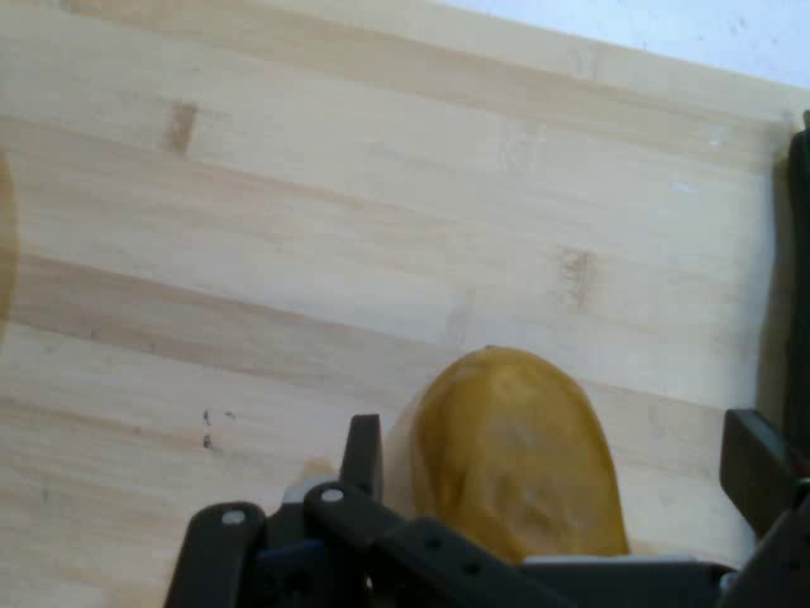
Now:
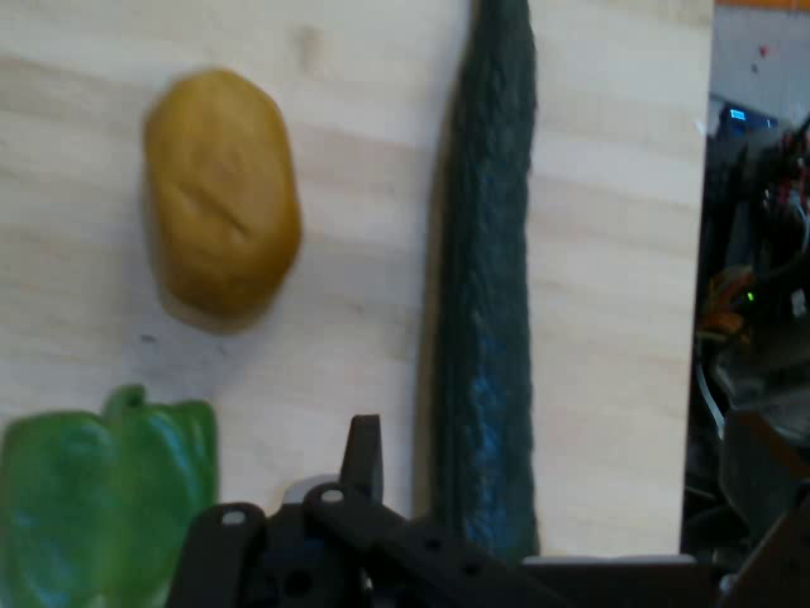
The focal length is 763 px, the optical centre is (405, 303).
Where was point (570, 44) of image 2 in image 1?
out of view
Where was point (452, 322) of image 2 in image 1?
out of view
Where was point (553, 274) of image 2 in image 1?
out of view
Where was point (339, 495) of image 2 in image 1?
on the gripper
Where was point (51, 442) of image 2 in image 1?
out of view
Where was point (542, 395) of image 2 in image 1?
out of view
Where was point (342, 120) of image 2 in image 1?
[634, 373]
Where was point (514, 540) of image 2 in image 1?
out of view
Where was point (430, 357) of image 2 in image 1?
out of view
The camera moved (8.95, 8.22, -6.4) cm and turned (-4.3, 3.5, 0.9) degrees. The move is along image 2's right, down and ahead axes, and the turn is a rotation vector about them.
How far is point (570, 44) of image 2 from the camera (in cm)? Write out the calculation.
Match in image 1: out of view, so can't triangulate
Depth ≈ 36.0 cm
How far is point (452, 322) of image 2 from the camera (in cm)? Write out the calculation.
Match in image 1: out of view, so can't triangulate
Depth ≈ 28.9 cm
